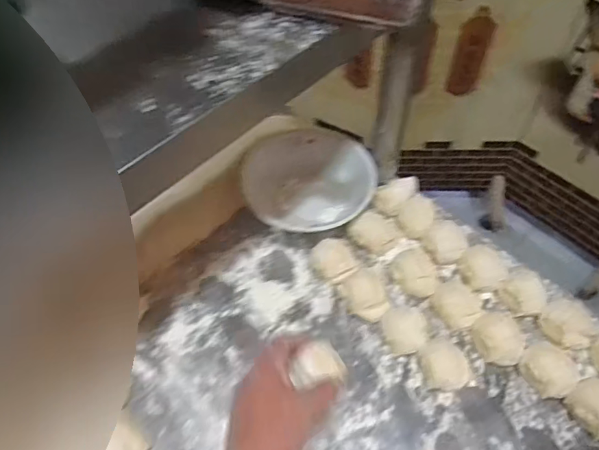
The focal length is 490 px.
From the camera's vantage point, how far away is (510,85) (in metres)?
1.18

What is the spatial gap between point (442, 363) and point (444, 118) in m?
0.95

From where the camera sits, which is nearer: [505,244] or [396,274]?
[396,274]

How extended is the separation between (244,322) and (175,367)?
0.09 meters

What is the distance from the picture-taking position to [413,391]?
1.712 feet

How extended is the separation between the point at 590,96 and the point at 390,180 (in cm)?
70.5

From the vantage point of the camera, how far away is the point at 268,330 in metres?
0.56

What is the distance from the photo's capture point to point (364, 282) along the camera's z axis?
1.848 feet

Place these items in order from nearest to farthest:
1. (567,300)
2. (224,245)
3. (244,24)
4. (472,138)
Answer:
(244,24)
(567,300)
(224,245)
(472,138)

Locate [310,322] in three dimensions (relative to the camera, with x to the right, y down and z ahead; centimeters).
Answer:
(1.3, 11.4, 57.0)

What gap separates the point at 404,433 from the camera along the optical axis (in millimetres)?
497

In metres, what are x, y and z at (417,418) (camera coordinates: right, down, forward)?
(0.122, 0.200, 0.506)

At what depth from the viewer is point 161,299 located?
587mm

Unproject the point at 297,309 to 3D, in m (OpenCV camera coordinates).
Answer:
(-0.002, 0.099, 0.578)

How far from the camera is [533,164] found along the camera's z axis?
4.354 ft

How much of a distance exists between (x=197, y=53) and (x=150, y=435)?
379mm

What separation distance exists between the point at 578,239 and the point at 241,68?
1.35 meters

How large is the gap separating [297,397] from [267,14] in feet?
1.00

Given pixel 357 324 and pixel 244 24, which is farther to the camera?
pixel 357 324

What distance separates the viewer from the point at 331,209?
2.116 feet

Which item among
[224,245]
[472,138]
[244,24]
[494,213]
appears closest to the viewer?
[244,24]

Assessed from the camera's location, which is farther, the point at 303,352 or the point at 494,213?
the point at 494,213

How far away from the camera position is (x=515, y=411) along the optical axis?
0.51 metres
